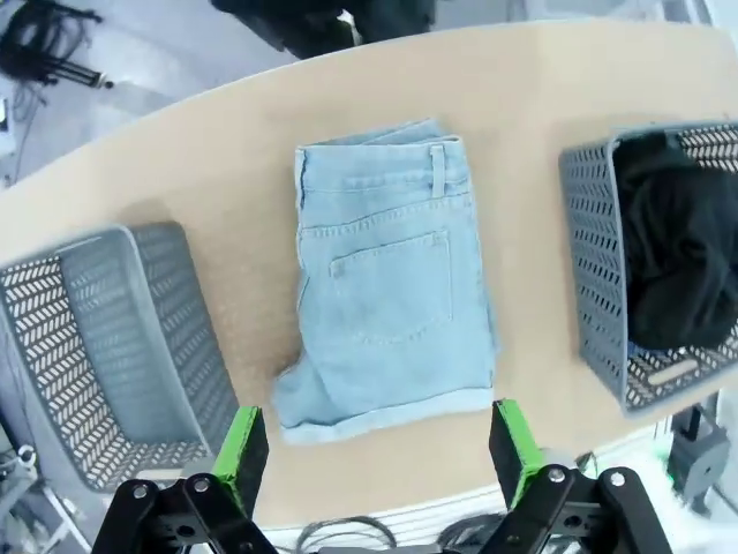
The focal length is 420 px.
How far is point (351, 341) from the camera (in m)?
0.453
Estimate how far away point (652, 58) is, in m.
0.396
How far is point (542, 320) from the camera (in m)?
0.478
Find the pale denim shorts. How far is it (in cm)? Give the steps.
Location: (392, 290)
Opposite edges: (298, 292), (481, 267)
Apparent size = sqrt((481 - 298)^2 + (292 - 267)^2) = 185 px
True size ≈ 19.6 cm
Distance from the camera = focal length * true size / apparent size = 420 * 19.6 / 185 = 44.5 cm
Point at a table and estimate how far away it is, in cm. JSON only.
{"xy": [174, 151], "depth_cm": 42.7}
